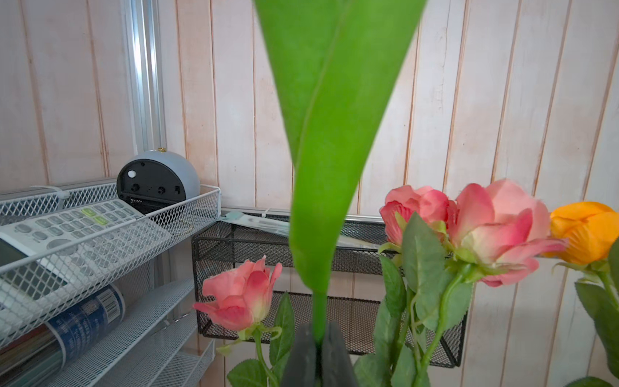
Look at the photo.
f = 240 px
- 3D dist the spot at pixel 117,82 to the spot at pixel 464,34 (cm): 50.9
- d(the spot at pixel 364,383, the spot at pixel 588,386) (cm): 21.4
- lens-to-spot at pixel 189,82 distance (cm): 41.0
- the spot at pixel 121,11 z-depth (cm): 34.7
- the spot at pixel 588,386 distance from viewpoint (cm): 21.1
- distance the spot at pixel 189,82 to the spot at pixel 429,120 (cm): 39.5
